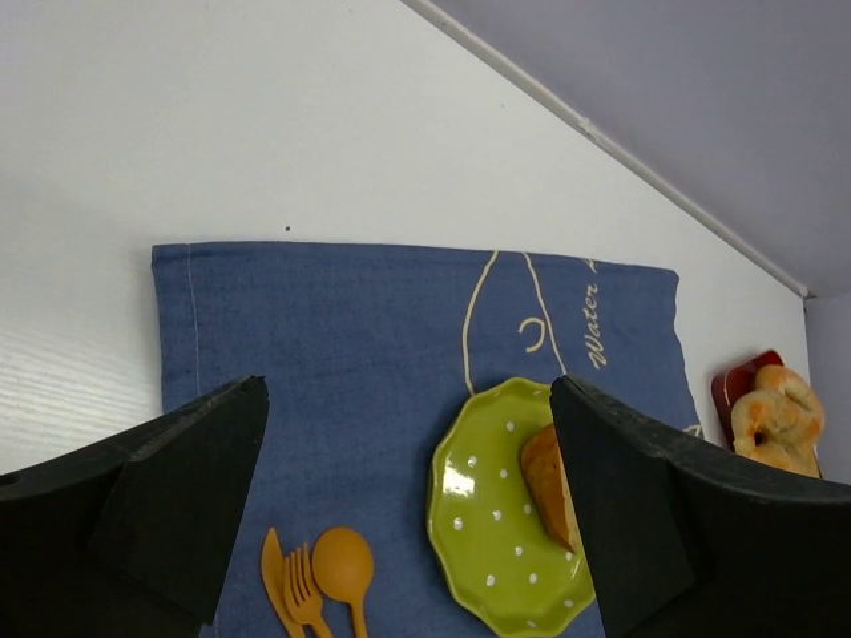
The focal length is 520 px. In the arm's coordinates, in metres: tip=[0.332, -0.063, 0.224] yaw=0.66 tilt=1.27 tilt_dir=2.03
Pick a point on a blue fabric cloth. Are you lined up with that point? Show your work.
Blue fabric cloth: pixel (359, 335)
Spot straight below the gripper: (238, 446)
Error right in the image ≈ 0.075 m
Error up in the image ≈ 0.081 m
Image right, in the arm's axes = (cos(yaw), sin(yaw)) = (cos(0.66), sin(0.66)) = (0.790, 0.613)
Image up, in the arm's axes = (-sin(yaw), cos(yaw)) = (-0.613, 0.790)
Move = error right × image right + error up × image up = 0.075 × (0.790, 0.613) + 0.081 × (-0.613, 0.790) = (0.010, 0.110) m
New position = tip + move = (0.332, -0.063) + (0.010, 0.110) = (0.342, 0.047) m
Length of the move = √(0.010² + 0.110²) = 0.110 m
Lined up (within 0.02 m)? 0.110 ≥ 0.02, so no
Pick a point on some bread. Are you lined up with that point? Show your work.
Bread: pixel (541, 464)
Spot straight below the gripper: (238, 446)
Error right in the image ≈ 0.221 m
Error up in the image ≈ -0.007 m
Image right, in the arm's axes = (cos(yaw), sin(yaw)) = (cos(0.66), sin(0.66)) = (0.790, 0.613)
Image up, in the arm's axes = (-sin(yaw), cos(yaw)) = (-0.613, 0.790)
Move = error right × image right + error up × image up = 0.221 × (0.790, 0.613) + (-0.007) × (-0.613, 0.790) = (0.179, 0.130) m
New position = tip + move = (0.332, -0.063) + (0.179, 0.130) = (0.511, 0.067) m
Length of the move = √(0.179² + 0.130²) = 0.221 m
Lined up (within 0.02 m)? 0.221 ≥ 0.02, so no
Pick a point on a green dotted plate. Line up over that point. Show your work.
Green dotted plate: pixel (509, 574)
Spot straight below the gripper: (238, 446)
Error right in the image ≈ 0.209 m
Error up in the image ≈ -0.088 m
Image right, in the arm's axes = (cos(yaw), sin(yaw)) = (cos(0.66), sin(0.66)) = (0.790, 0.613)
Image up, in the arm's axes = (-sin(yaw), cos(yaw)) = (-0.613, 0.790)
Move = error right × image right + error up × image up = 0.209 × (0.790, 0.613) + (-0.088) × (-0.613, 0.790) = (0.219, 0.059) m
New position = tip + move = (0.332, -0.063) + (0.219, 0.059) = (0.551, -0.004) m
Length of the move = √(0.219² + 0.059²) = 0.227 m
Lined up already (within 0.02 m)? 0.227 ≥ 0.02, so no
